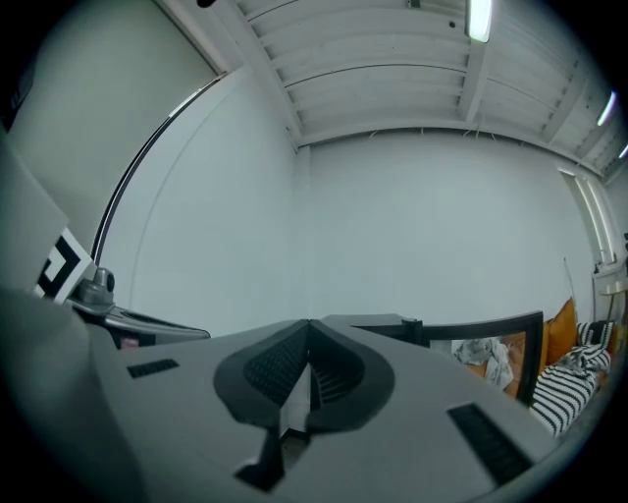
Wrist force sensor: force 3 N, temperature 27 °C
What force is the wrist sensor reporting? The wrist sensor reports a force of 3 N.
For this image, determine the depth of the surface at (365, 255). 964 mm
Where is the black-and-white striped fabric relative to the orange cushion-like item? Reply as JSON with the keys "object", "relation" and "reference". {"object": "black-and-white striped fabric", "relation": "next to", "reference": "orange cushion-like item"}
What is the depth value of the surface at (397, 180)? 1022 mm
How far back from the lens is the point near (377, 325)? 437 mm
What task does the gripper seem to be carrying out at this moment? No clear task can be made out, as the gripper is simply facing a mostly bare wall.
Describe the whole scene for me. A wide fisheye view looks past a grey gripper with dark ridged fingers towards plain pale walls and a white beamed ceiling with strip lights. At the lower right there are a dark frame, some crumpled pale cloth, an orange cushion-like item and black-and-white striped fabric. Part of a black-and-white printed marker shows at the left edge.
